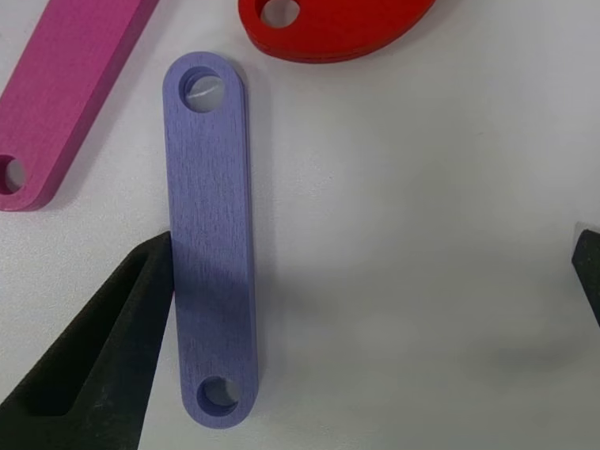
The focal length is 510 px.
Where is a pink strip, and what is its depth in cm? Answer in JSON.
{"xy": [57, 96], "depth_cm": 11.5}
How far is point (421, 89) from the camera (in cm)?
12.2
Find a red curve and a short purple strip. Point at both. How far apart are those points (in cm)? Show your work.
Red curve: at (331, 25), depth ~ 11.5 cm
Short purple strip: at (210, 245), depth ~ 12.0 cm
Gap across the image ~ 5.7 cm
Depth gap = 12.0 - 11.5 = 0.5 cm
Straight-line distance = sqrt(gap across the image**2 + depth gap**2) = sqrt(5.7**2 + 0.5**2) = 5.7 cm
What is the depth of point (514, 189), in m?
0.124
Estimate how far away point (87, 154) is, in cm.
12.3
